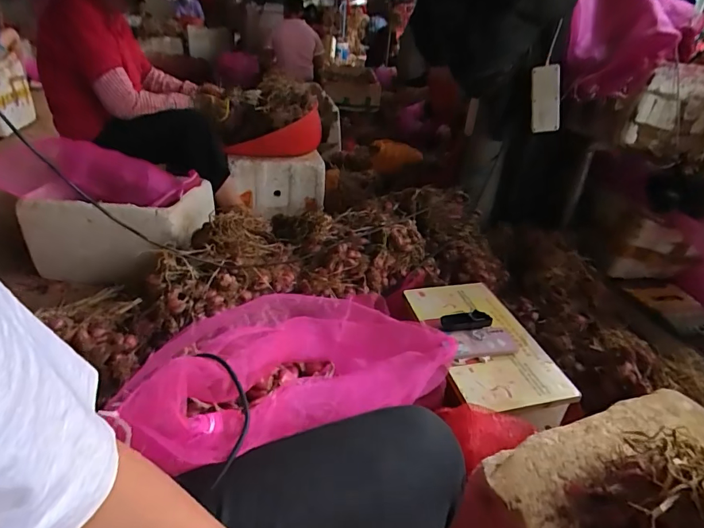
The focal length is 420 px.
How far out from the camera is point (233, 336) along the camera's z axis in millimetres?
516

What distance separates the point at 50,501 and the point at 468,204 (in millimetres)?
1419

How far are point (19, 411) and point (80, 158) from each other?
4.467 ft

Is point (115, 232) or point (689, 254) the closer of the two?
point (115, 232)

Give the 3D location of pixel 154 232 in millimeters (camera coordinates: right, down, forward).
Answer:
(-571, -90, 1227)

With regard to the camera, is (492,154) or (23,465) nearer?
(23,465)

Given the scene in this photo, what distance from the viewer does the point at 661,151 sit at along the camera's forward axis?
53.52 inches

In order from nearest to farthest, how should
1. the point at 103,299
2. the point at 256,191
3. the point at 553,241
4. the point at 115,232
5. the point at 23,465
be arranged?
the point at 23,465
the point at 103,299
the point at 115,232
the point at 553,241
the point at 256,191

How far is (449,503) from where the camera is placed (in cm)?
41.6

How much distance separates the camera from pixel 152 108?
136.5 centimetres

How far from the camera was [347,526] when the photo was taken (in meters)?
0.376

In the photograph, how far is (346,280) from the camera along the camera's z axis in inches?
44.66

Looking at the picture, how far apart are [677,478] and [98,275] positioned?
1422 mm

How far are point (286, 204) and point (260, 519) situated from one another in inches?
55.00

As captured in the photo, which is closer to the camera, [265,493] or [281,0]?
[265,493]

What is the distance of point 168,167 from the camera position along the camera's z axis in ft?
4.745

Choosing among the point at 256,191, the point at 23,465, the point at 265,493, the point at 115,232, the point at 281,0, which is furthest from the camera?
the point at 281,0

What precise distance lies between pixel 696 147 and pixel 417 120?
1309 mm

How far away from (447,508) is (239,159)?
1397 millimetres

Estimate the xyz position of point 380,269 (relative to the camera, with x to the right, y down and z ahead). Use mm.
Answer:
(78, 15, 1140)

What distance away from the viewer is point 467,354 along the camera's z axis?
885 mm

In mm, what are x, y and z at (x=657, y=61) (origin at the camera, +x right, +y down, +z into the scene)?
(827, -548, 1149)

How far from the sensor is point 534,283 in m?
1.353
